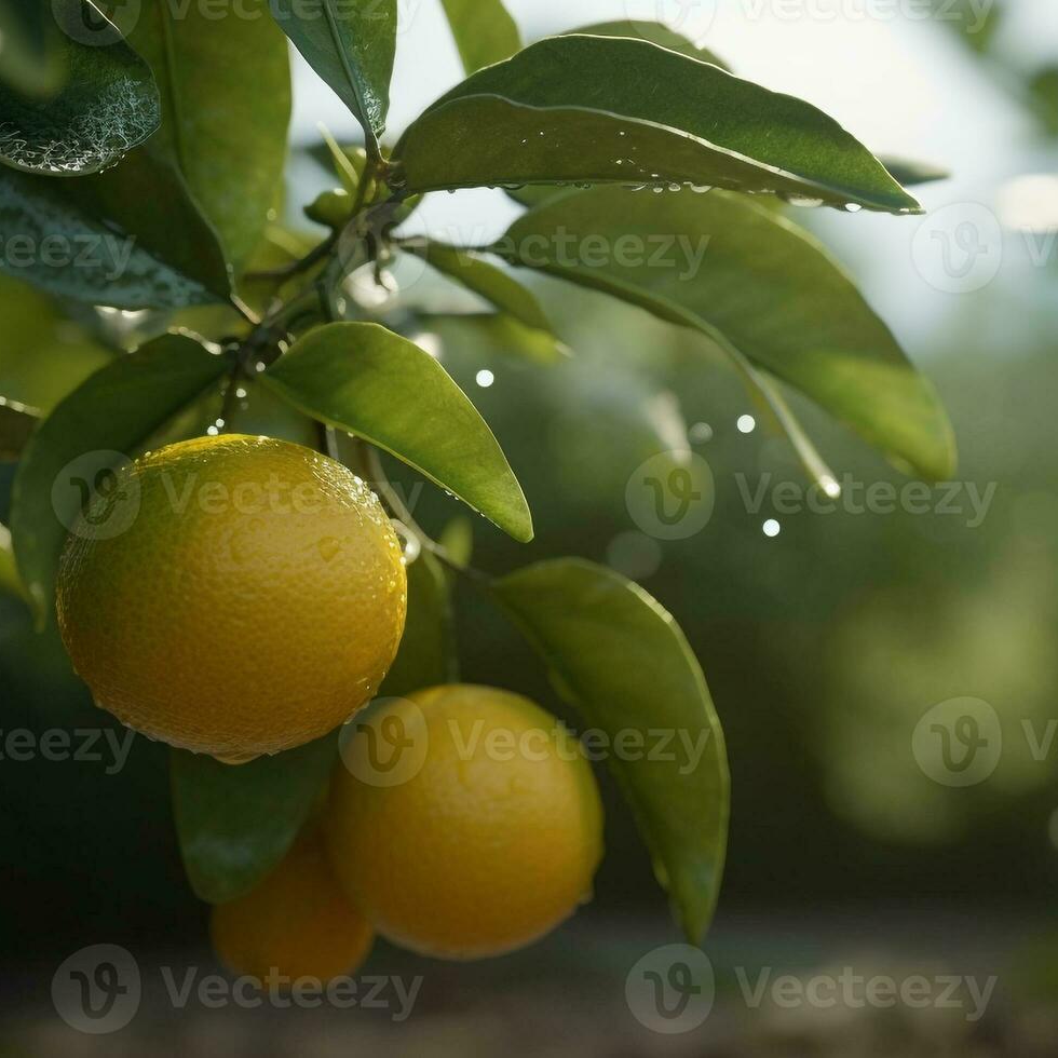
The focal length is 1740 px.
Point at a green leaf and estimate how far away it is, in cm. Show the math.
Position in the image: (635, 129)
Endpoints: (424, 113), (917, 202)
Size in pixels = √((917 − 424)² + (202 − 113)²) = 501 px
True size ≈ 8.6 cm
Depth = focal length × true size ÷ size in pixels = 1740 × 8.6 ÷ 501 = 29.9 cm
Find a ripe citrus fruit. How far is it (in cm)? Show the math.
Position in the image: (235, 595)
Endpoints: (65, 636), (402, 558)
Size in pixels = √((402 − 65)² + (636 − 558)²) = 346 px
True size ≈ 6.5 cm
Depth = focal length × true size ÷ size in pixels = 1740 × 6.5 ÷ 346 = 32.7 cm
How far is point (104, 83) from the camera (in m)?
0.313
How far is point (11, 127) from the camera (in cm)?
31.2
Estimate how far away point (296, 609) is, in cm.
32.7
